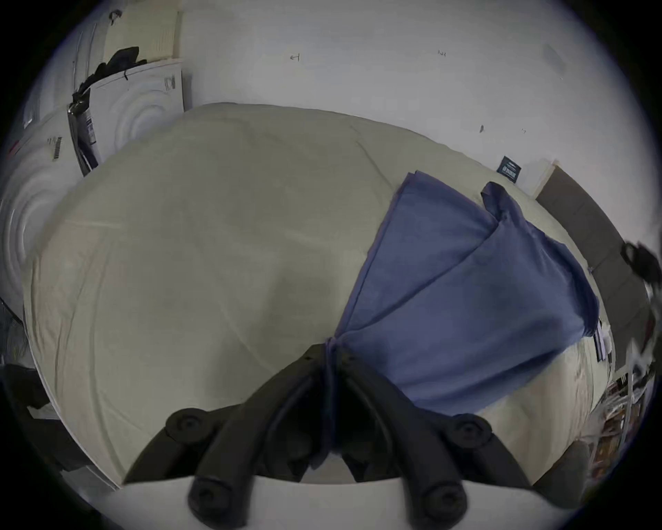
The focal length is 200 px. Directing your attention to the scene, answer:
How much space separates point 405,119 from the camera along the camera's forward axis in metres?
0.72

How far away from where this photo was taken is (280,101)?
726 millimetres

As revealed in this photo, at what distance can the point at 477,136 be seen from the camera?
0.68 m

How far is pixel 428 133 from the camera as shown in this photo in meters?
0.75

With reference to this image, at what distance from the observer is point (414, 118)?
710 millimetres

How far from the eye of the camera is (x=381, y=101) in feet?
2.24

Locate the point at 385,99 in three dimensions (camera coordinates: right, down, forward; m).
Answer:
(0.250, -0.770, 0.667)

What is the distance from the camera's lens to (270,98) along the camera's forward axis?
713mm

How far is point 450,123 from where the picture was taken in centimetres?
67.9

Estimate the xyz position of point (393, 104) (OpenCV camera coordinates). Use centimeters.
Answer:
(29.0, -74.9, 67.9)

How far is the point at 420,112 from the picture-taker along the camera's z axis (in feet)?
2.23
